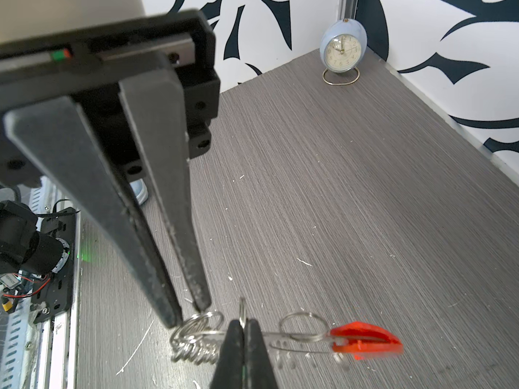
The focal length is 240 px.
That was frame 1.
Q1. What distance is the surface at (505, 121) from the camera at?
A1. 16.0 in.

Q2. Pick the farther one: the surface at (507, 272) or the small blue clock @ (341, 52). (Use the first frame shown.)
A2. The small blue clock @ (341, 52).

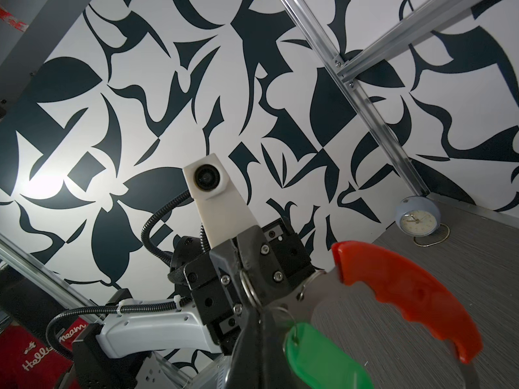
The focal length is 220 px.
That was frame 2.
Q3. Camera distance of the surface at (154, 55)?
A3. 22.2 in.

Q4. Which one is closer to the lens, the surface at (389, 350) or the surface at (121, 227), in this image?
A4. The surface at (389, 350).

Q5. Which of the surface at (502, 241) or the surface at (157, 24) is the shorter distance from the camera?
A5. The surface at (502, 241).

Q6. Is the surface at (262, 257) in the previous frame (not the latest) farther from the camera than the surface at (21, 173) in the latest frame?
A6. No.

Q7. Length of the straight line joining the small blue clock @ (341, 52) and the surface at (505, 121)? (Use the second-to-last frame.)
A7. 11.3 in.

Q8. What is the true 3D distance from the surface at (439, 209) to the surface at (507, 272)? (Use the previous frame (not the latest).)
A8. 4.0 in.

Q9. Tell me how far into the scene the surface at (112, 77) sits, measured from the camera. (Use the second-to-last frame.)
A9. 3.1 in.

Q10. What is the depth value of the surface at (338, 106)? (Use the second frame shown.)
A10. 24.4 in.

